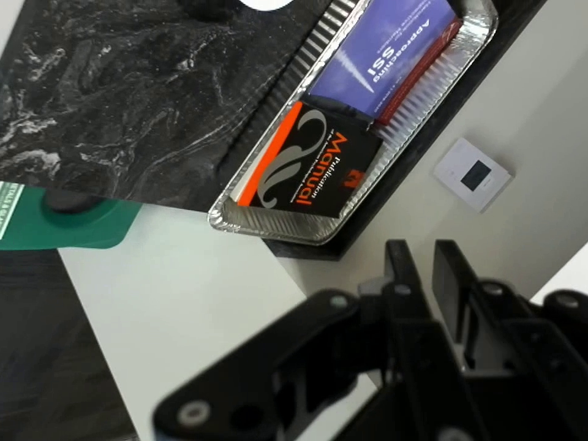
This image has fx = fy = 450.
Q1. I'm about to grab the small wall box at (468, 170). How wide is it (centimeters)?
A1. Close to 8.3 cm.

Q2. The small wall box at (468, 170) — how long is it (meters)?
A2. It comes to about 0.121 m.

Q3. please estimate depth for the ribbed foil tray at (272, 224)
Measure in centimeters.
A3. That's 78.8 cm.

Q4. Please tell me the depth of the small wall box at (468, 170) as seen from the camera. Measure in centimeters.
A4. The depth is 79.6 cm.

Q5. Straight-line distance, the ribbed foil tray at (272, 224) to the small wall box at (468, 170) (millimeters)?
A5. It comes to 359 mm.

